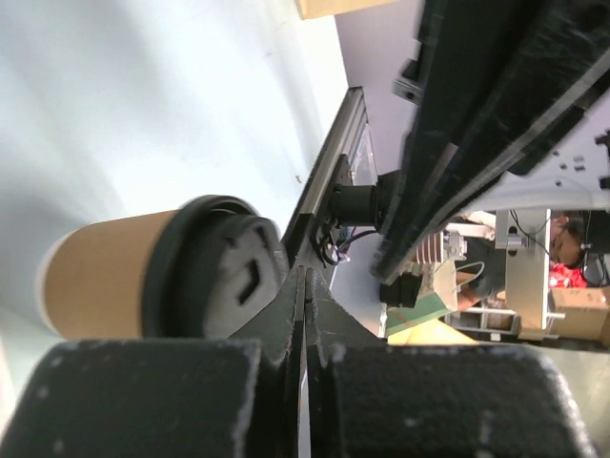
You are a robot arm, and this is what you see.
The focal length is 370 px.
Q1. I want the one farther from the camera, pixel (249,266) or pixel (528,342). Answer in a sentence.
A1. Pixel (528,342) is further.

Q2. Give me the direct distance from pixel (454,63) to pixel (528,342). (Unit: m) Answer in a sentence.
A2. It's about 4.624 m.

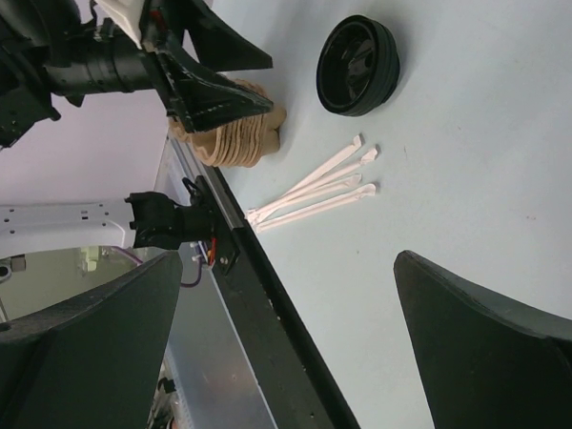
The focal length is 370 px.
Q3. I want the one farther from the camera, pixel (72,18) or pixel (324,177). Answer in a sentence.
A3. Pixel (324,177) is further.

Q4. Give me the direct distance from pixel (72,18) to pixel (51,55). (Unit: m) Answer in a sentence.
A4. It's about 0.039 m.

